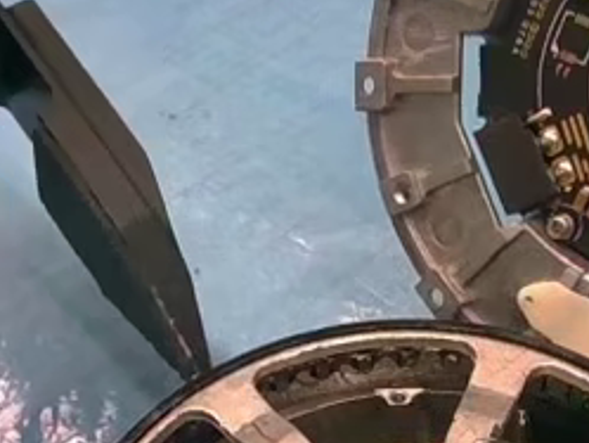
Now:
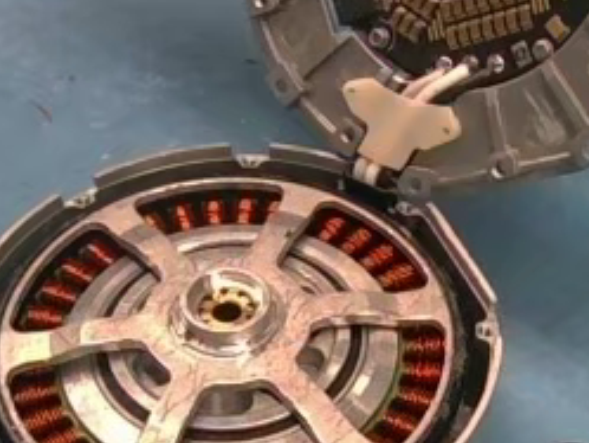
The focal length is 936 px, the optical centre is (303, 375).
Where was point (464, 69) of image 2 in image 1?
out of view
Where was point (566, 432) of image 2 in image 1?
out of view
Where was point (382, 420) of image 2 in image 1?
out of view
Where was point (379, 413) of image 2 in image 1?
out of view
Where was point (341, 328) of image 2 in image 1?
out of view
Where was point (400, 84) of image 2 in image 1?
out of view
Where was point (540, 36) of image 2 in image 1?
out of view
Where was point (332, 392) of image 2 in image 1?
out of view
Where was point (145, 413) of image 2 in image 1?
out of view
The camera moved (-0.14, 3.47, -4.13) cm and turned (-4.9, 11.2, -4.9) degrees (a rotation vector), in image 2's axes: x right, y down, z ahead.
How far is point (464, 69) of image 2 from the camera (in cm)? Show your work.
Match in image 1: out of view, so can't triangulate
Estimated depth ≈ 17.7 cm
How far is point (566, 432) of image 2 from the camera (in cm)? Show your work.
Match in image 1: out of view, so can't triangulate
Estimated depth ≈ 19.1 cm
